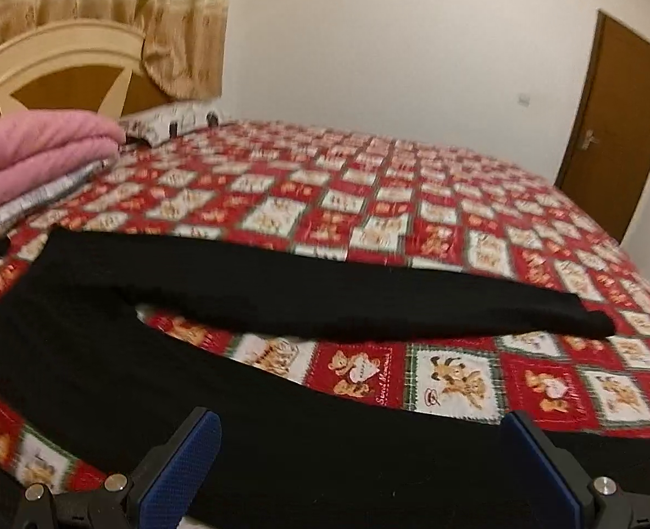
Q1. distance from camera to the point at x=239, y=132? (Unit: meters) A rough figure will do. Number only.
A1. 1.25

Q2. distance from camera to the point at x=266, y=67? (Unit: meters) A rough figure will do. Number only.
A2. 2.13

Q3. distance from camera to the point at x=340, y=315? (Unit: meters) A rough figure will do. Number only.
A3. 0.34

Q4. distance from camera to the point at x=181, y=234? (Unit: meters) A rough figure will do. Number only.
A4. 0.49

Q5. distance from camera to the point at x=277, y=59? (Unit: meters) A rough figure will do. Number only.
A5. 2.09

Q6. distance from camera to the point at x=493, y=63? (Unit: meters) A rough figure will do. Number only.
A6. 1.85

